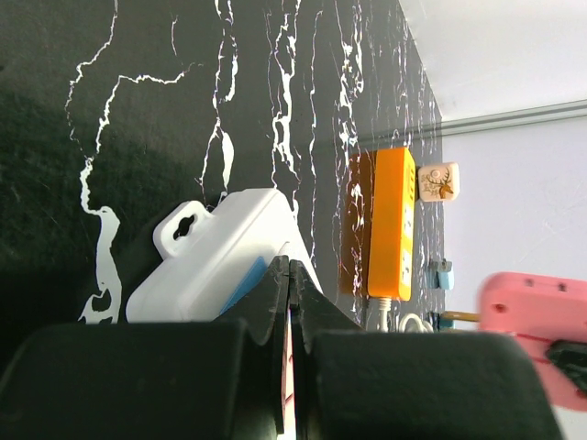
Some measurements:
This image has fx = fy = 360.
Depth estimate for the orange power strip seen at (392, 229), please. Approx. 13.7 inches
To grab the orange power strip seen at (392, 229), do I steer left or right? Right
